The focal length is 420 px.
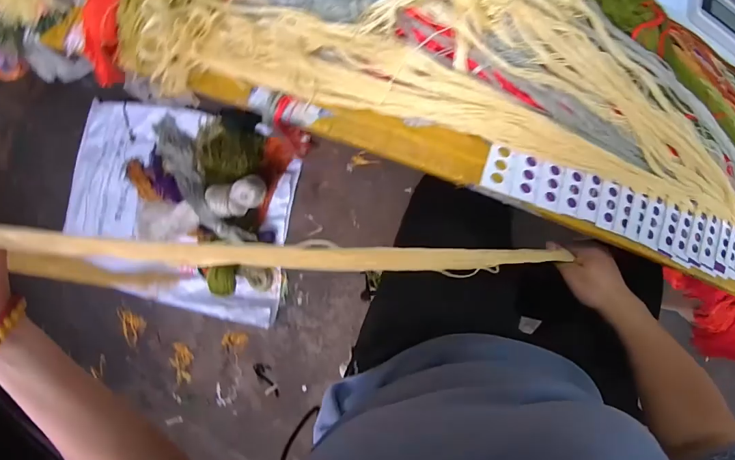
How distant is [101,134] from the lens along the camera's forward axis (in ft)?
3.49

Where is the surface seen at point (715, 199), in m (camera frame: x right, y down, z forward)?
(0.394, -0.027, 0.358)

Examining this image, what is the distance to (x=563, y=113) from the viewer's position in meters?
0.36

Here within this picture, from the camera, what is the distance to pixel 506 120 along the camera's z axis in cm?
36.6

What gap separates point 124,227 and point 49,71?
1.994 ft

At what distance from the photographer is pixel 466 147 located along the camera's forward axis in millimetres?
384

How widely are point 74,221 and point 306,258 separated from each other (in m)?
1.11

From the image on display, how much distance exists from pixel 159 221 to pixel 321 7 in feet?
2.67

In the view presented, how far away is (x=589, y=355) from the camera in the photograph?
455 millimetres

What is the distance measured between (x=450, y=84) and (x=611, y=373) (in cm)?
38.5

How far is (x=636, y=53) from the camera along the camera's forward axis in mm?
345

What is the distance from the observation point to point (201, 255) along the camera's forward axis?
27.3 cm

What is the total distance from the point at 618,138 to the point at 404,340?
34.1cm

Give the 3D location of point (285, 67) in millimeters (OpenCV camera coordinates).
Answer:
(-83, -156, 385)

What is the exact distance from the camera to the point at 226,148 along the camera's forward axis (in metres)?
1.02

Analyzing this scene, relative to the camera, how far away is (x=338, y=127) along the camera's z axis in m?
0.39

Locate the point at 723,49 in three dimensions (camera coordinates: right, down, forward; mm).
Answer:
(462, -230, 363)

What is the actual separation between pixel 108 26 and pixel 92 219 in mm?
873
